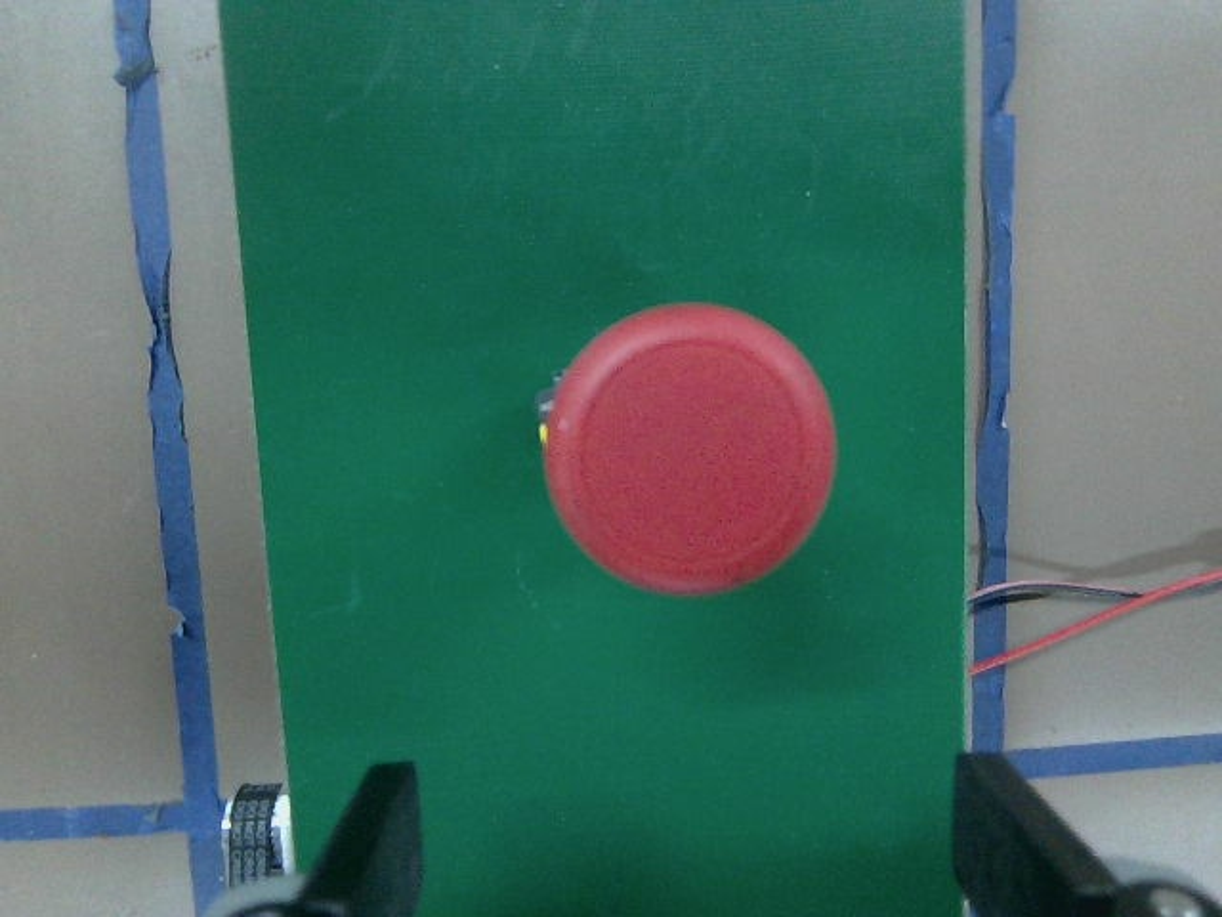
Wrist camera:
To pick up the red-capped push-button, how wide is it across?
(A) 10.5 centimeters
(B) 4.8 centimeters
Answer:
(B) 4.8 centimeters
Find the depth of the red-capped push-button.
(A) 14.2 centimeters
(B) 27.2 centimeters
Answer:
(A) 14.2 centimeters
